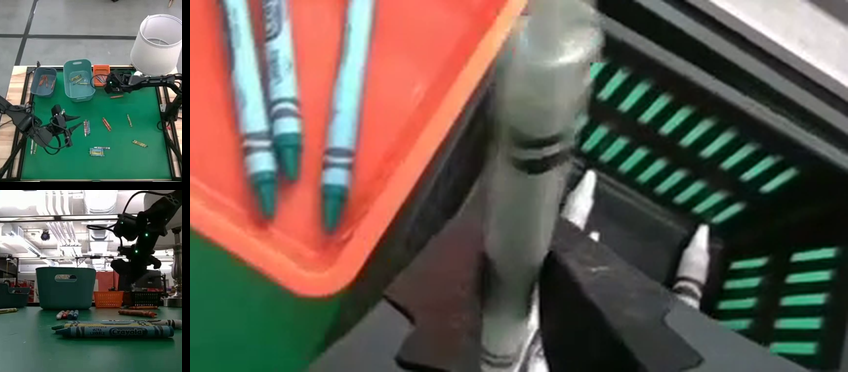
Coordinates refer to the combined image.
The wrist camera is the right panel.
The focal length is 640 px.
Q1. Along the direction of approach, how far does the black bin at pixel column 730, row 220 lie ahead of the tips?
A1. 8.3 cm.

Q2. For alignment with the black bin at pixel column 730, row 220, is a left correction of the hand required? Yes or no?
A2. No.

Q3. How much higher or lower than the tool line is the grey crayon at pixel column 528, row 159, as seen by the wrist camera?
A3. Up 2.7 cm.

